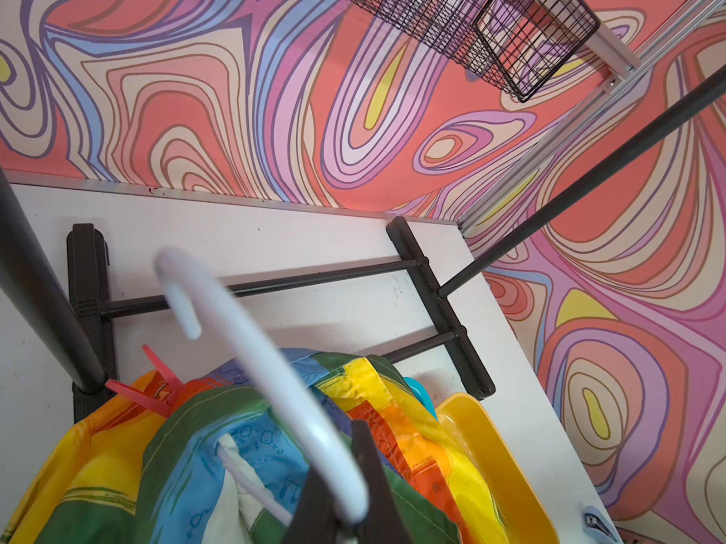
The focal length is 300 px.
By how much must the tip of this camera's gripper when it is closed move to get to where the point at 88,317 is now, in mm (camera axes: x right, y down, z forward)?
(-300, -2, 223)

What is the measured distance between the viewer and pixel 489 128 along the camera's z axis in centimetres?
67.2

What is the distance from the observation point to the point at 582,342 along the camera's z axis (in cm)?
70.5

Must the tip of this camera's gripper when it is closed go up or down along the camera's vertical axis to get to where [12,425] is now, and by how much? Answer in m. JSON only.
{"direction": "down", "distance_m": 0.091}

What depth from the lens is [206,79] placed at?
0.399 meters

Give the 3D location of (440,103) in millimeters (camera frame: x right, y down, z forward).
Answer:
(142, -295, 574)

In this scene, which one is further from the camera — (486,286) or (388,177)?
(486,286)

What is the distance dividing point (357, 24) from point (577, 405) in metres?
0.824

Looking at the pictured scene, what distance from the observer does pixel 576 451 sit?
718mm

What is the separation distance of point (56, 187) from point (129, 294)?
0.195 meters

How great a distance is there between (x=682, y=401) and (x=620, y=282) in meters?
0.212

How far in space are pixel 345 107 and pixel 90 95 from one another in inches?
13.93

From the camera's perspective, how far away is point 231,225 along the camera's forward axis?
0.517 metres

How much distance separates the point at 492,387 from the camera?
22.73 inches

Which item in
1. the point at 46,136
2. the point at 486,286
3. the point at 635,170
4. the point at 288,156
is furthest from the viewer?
the point at 486,286

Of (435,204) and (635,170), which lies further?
(435,204)

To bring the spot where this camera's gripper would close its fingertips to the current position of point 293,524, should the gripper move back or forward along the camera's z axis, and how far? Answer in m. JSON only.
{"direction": "back", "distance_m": 0.037}

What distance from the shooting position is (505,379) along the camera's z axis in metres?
0.668

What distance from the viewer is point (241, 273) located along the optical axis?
18.89 inches

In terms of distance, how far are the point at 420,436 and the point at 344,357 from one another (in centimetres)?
9.3

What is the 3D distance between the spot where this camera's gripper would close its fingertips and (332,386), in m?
0.201

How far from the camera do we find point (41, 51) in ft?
1.030

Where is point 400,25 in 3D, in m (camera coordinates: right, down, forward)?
(0.050, -0.314, 0.413)

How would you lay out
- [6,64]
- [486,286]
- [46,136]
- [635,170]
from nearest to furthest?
[6,64] → [46,136] → [635,170] → [486,286]

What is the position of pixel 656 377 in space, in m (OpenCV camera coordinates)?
(0.543, 0.184, 0.607)

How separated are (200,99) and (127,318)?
29.8 centimetres
